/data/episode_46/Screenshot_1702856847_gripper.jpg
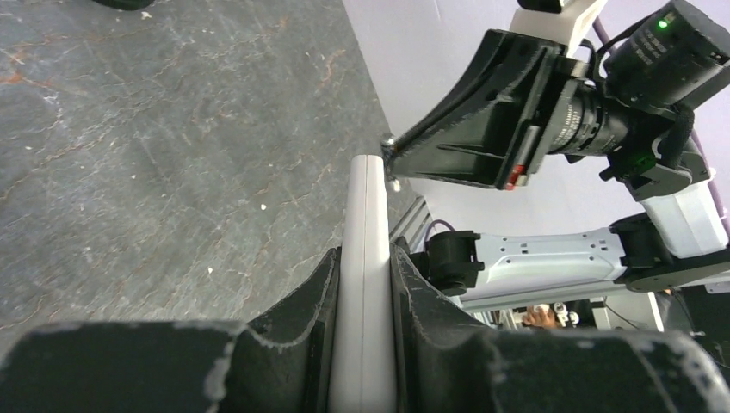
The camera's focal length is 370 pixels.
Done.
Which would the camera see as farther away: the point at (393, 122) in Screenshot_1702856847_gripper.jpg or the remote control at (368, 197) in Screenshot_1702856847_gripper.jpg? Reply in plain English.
My answer is the point at (393, 122) in Screenshot_1702856847_gripper.jpg.
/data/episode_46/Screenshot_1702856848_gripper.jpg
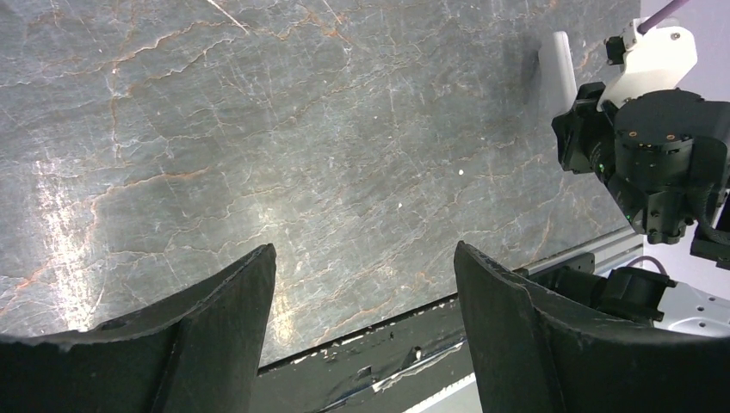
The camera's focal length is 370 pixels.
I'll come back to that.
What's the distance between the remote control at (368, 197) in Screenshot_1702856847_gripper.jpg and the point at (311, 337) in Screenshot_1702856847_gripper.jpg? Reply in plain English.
It comes to 8.8cm.
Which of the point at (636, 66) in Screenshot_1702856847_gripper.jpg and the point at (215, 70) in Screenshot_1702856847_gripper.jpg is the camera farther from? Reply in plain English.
The point at (215, 70) in Screenshot_1702856847_gripper.jpg, by depth.
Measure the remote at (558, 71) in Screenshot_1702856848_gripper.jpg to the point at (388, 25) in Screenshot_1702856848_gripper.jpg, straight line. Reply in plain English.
Just about 24.3cm.
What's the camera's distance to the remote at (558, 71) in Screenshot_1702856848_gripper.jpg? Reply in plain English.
Looks like 47.0cm.
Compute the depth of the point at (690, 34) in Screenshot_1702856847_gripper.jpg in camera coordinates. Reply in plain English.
Around 22.6cm.
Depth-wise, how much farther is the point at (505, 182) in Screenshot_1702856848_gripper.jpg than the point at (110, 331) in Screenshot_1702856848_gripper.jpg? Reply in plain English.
42.4cm.
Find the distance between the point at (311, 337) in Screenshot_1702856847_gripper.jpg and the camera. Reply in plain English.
Around 6.6cm.
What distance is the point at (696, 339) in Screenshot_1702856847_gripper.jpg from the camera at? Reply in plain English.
It's 83.9cm away.
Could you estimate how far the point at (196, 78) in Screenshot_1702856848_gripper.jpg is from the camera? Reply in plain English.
About 28.4cm.
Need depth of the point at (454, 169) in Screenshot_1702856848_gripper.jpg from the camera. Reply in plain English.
44.2cm from the camera.
